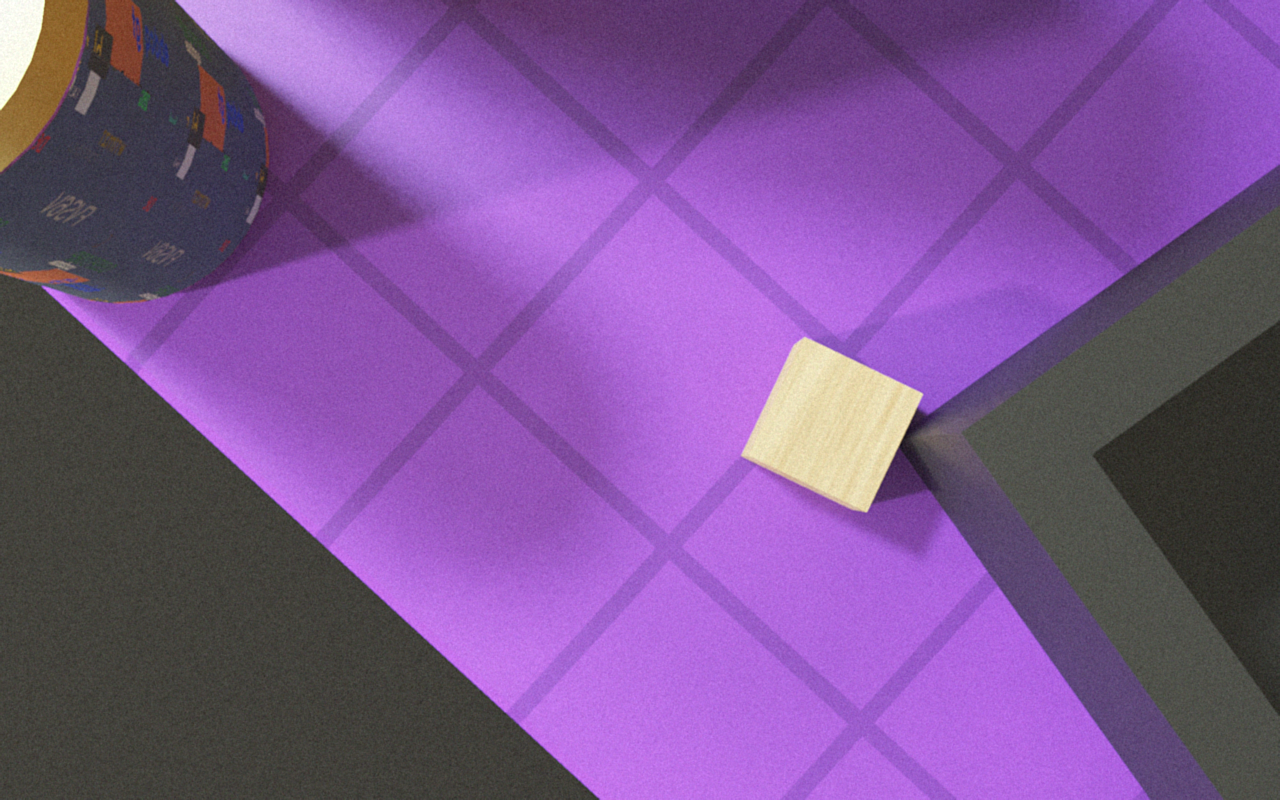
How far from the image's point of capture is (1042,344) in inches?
13.80

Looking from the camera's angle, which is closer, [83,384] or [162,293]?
[162,293]

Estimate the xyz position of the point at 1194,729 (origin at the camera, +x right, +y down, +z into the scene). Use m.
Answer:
(0.081, 0.048, 0.298)

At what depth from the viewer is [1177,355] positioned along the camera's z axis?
0.299m

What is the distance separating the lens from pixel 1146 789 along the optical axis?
14.47 inches

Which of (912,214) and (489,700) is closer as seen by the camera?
(912,214)

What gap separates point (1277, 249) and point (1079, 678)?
90 millimetres

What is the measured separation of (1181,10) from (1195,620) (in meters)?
0.132

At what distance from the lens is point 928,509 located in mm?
373

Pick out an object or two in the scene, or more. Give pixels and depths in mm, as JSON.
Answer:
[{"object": "block", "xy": [831, 425], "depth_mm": 351}]

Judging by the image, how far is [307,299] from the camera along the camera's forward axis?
0.374m

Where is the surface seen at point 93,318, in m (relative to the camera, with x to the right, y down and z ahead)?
(-0.100, -0.015, 0.373)

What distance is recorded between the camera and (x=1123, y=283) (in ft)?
1.173

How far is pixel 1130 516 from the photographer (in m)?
0.299

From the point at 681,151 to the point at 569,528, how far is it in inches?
2.83

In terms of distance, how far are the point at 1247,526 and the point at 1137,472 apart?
2.2 centimetres

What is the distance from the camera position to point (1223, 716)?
0.298 meters

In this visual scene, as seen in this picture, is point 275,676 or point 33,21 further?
point 275,676
